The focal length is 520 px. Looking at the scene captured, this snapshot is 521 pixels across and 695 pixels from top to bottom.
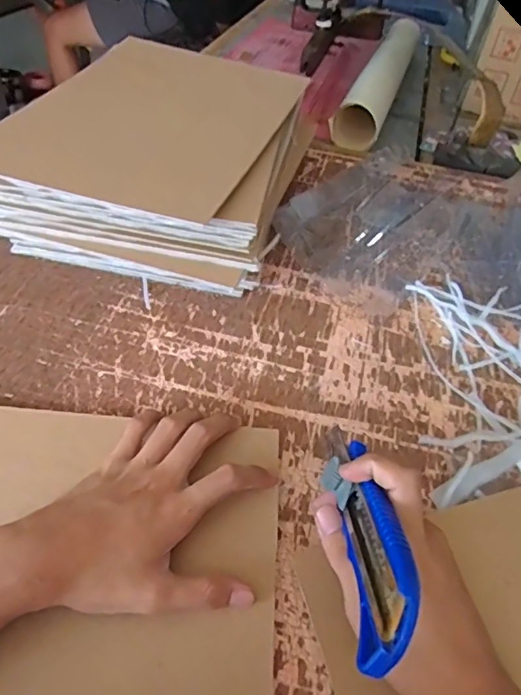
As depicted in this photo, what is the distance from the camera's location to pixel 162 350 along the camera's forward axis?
452mm

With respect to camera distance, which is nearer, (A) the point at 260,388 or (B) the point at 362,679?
(B) the point at 362,679

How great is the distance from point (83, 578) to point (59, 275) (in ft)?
1.005

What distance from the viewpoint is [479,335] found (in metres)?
0.502

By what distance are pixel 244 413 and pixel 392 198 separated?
38.4 cm

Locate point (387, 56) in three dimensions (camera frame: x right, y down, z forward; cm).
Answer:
(22.2, -50.8, 90.7)

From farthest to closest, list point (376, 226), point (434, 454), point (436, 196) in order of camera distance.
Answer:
point (436, 196) > point (376, 226) > point (434, 454)

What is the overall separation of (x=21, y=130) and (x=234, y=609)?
0.459 metres

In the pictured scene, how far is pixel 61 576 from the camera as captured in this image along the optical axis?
0.951ft

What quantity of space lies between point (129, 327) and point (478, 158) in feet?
1.945

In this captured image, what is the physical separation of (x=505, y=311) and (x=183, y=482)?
36.3 cm

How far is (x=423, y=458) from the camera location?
40.5 cm

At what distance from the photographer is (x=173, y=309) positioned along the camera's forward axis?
48.6 centimetres

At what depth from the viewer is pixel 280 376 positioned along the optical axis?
444 mm

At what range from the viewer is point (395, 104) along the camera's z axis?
92.5 centimetres

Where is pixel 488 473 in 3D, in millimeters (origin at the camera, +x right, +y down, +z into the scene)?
(169, 94, 387)

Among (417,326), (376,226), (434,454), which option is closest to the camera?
(434,454)

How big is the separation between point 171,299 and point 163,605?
27.7cm

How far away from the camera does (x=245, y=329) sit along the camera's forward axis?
0.477 m

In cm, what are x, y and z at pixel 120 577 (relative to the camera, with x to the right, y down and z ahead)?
(-8.0, 13.1, 29.7)

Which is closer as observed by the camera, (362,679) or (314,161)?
(362,679)

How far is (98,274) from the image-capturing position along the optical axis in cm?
50.6

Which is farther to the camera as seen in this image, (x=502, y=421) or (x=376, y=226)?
(x=376, y=226)
